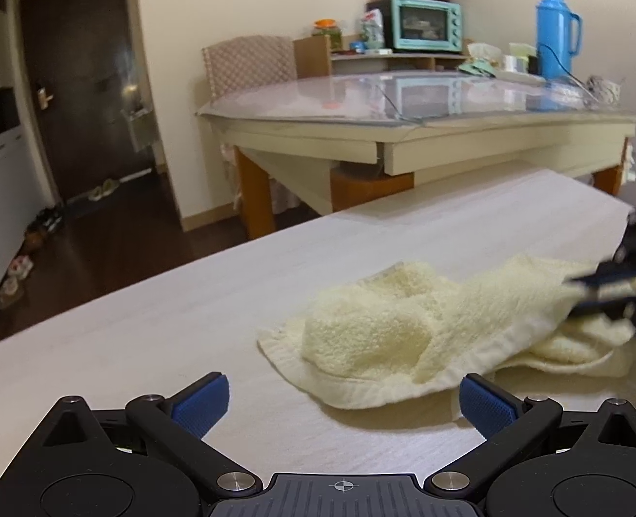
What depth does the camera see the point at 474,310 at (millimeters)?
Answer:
Depth: 202 millimeters.
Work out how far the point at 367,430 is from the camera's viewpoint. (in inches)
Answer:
I'd say 7.1 inches.
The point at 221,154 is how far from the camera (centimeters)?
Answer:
It's roughly 176.6 centimeters from the lens.
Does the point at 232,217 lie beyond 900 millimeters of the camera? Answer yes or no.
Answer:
Yes
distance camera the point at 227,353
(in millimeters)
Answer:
Roughly 243 millimeters.
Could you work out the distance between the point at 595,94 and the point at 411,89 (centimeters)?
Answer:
About 58.9 centimeters.
